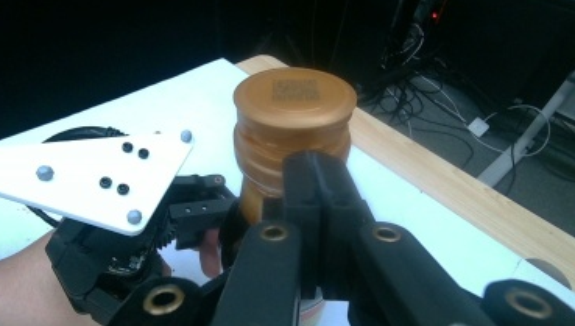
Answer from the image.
[request] whether point (x=296, y=55) is farther from the viewer than point (x=427, y=206)
Reply YES or NO.
[reply] YES.
[request] Between point (x=81, y=44) and point (x=100, y=247), which is nearer the lens?
[reply] Point (x=100, y=247).
[request] quick check: point (x=27, y=89) or point (x=102, y=85) closer to cam?
[reply] Point (x=27, y=89).
[request] For this image, determine the depth of point (x=161, y=134). No need to be exact.
[reply] Around 6 inches.
[request] How far off is point (x=27, y=89) from point (x=296, y=55)? No need to be exact.
[reply] Around 42 inches.
[request] Point (x=100, y=247) and point (x=102, y=85): distance? No need to be exact.
[reply] Around 29 inches.
[request] What is the direct line distance between point (x=427, y=206) and point (x=161, y=134)? No need to be exact.
[reply] Around 13 inches.
